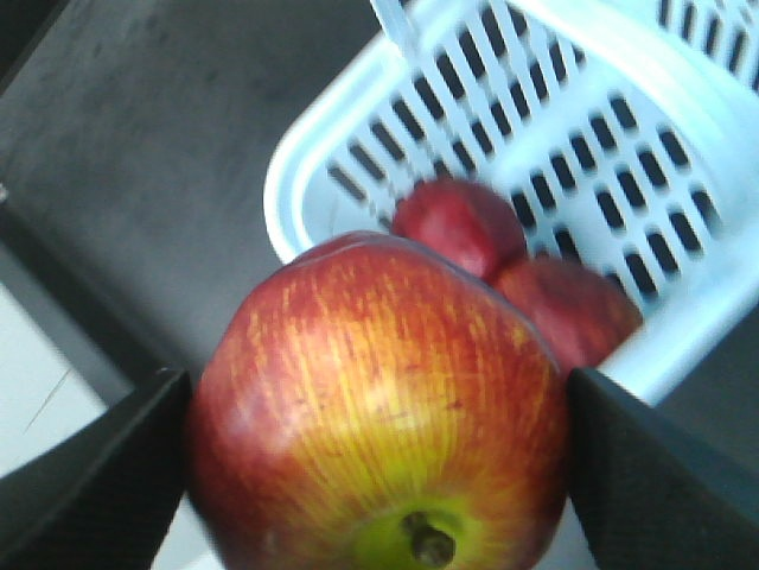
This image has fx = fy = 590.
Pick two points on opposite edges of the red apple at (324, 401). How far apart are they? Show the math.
Physical size ≈ 6.7 cm
Edge pixels: (193, 401), (563, 401)
Apparent size = 563 - 193 = 370 px
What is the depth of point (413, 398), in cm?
9.3
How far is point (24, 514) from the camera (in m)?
0.069
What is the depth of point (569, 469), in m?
0.111
